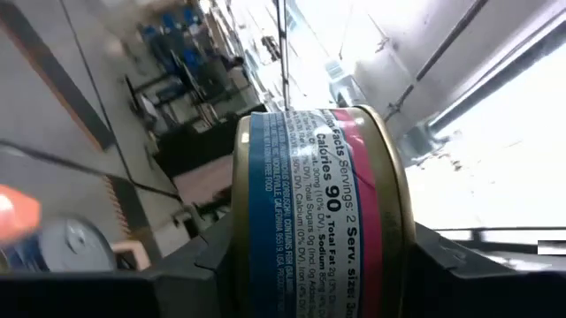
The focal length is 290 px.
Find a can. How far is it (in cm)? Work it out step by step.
Position in the image: (325, 224)
Opposite edges: (233, 211), (410, 211)
Size in pixels = 410 − 233 = 177 px
True size ≈ 4.5 cm
Depth = focal length × true size ÷ size in pixels = 290 × 4.5 ÷ 177 = 7.4 cm
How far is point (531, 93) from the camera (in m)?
1.752
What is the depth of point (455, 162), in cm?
266.6
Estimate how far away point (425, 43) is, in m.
2.583
